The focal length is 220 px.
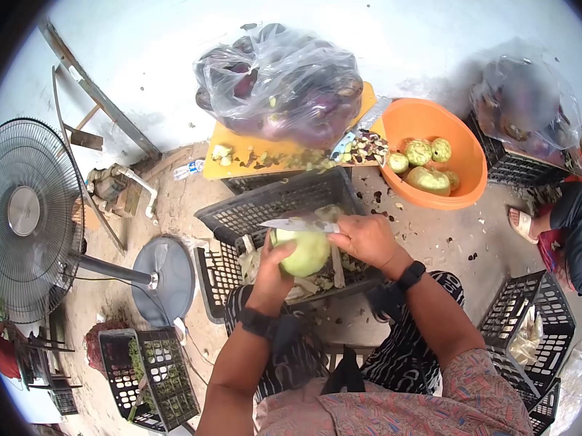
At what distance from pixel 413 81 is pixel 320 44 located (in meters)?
0.567

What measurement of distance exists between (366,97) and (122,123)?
3.848ft

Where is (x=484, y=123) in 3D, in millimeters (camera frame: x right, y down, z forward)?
(729, -386, 562)

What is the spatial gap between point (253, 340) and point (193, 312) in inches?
25.37

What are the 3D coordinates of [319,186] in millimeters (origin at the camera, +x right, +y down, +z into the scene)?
(87, -97, 683)

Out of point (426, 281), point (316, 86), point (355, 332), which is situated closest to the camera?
point (426, 281)

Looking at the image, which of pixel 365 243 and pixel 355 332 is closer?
pixel 365 243

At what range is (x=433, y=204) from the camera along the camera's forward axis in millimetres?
626

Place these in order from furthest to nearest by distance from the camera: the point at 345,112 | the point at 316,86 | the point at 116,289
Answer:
the point at 116,289, the point at 345,112, the point at 316,86

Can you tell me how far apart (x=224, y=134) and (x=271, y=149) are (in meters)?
0.214

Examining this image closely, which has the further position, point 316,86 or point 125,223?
point 125,223

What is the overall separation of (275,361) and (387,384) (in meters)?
0.214

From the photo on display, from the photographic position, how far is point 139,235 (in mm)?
1024

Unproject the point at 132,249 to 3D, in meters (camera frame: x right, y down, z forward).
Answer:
(-0.871, 0.156, 0.989)

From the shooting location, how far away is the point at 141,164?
1233 mm

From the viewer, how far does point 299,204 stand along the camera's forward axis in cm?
75.5

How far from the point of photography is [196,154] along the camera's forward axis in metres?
1.146

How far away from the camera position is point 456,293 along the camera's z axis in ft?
0.936

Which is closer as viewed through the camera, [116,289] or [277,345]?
[277,345]

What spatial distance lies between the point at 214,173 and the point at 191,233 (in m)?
0.406

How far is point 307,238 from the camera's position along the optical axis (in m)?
0.329

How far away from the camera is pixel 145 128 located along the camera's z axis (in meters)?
0.982

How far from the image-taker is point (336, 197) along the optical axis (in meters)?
0.768
